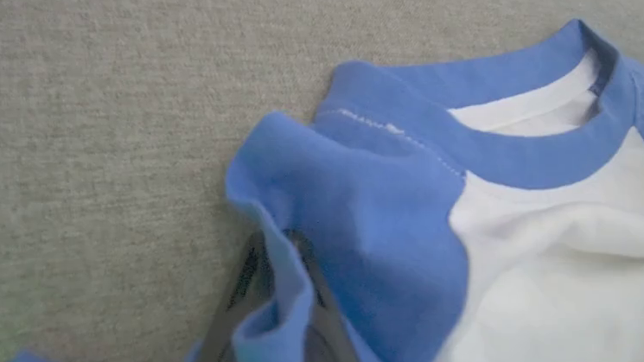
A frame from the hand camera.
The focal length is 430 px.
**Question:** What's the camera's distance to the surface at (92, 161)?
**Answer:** 0.09 meters

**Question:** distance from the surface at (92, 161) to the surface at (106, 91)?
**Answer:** 0.02 meters

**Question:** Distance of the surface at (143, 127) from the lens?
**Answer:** 0.10 meters

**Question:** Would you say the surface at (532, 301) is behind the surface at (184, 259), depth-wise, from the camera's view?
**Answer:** yes

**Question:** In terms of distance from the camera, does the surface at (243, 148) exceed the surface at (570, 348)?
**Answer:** no

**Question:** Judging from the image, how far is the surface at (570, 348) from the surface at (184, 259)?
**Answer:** 0.12 meters

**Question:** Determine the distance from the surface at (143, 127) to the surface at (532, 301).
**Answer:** 0.12 meters

